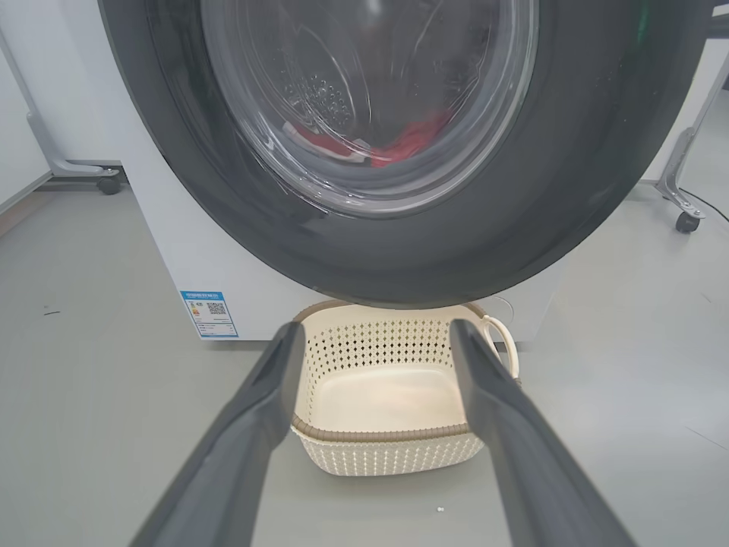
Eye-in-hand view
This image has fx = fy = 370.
What's the camera's distance to the spot at (153,269)? (Unit: centimetres) Just the number. Answer: 75.8
How far from the camera would you say the spot at (170,135) is? (Unit: centimetres) Just the number. Answer: 36.1
I'd like to know the distance between the spot at (77,494) and the spot at (276,137). (Unit: centimetres) Just the number. Answer: 47.6
what depth is the spot at (77,494) at
(Unit: centimetres) Just the number. Answer: 41.7
distance camera the spot at (314,314)
(Unit: centimetres) Just the number. Answer: 49.8
Could you work out the distance between the spot at (153,269) and the spot at (344,312)? (Unit: centimetres) Just the number. Answer: 47.0
Find the distance between the spot at (344,312) and the camera. (Unit: centimetres) Just the number. Answer: 51.7
